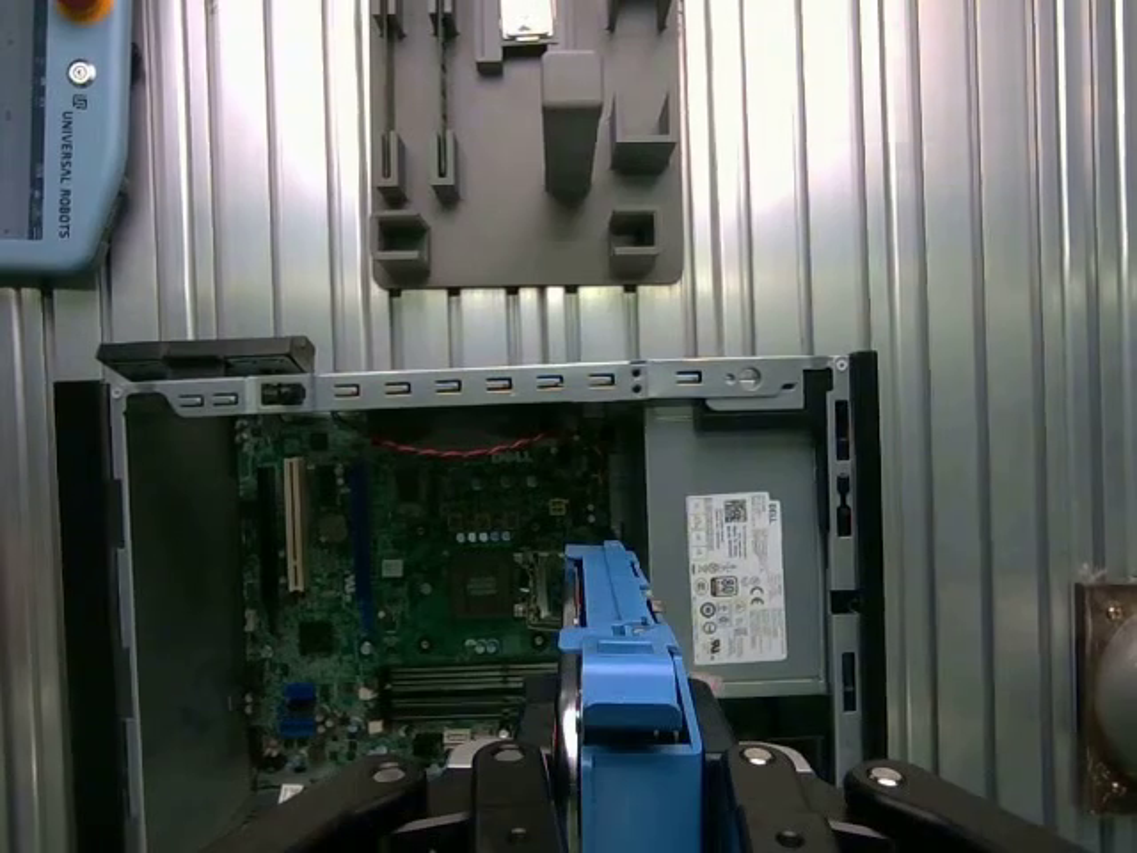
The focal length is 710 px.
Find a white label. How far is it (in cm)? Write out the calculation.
Pixel: (732, 528)
Edge pixels: (732, 495), (741, 662)
Size in the image = √((741 − 732)² + (662 − 495)²) = 167 px
True size ≈ 7.6 cm
Distance = focal length × true size / size in the image = 710 × 7.6 / 167 = 32.3 cm
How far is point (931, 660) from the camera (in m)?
0.476
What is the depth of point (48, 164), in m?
0.437
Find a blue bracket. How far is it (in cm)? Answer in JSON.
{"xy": [642, 745], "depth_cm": 11.9}
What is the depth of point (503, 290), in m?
0.473
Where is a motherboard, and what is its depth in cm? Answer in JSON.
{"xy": [404, 560], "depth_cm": 46.0}
